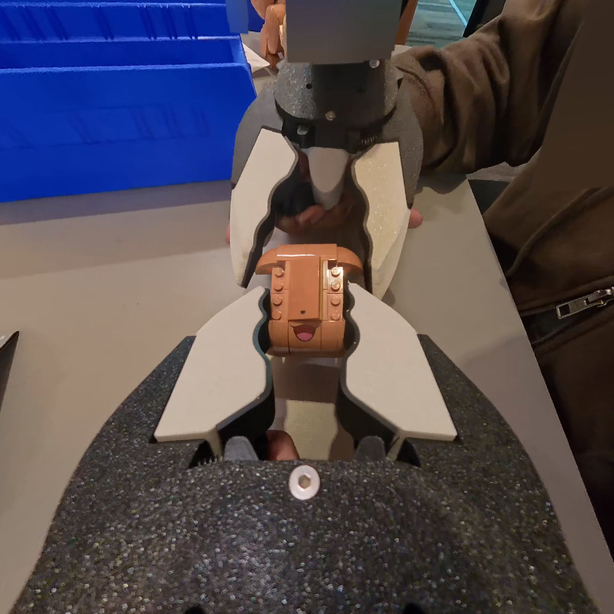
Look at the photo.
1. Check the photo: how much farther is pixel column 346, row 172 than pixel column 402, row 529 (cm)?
Close to 14.0 centimetres.
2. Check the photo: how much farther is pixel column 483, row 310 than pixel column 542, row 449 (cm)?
Close to 4.7 centimetres.
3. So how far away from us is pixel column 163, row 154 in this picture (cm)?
About 23.8 centimetres from the camera.
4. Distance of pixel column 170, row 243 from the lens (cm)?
It's 23.9 centimetres away.
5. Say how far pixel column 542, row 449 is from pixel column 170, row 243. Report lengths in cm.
Close to 33.8 centimetres.
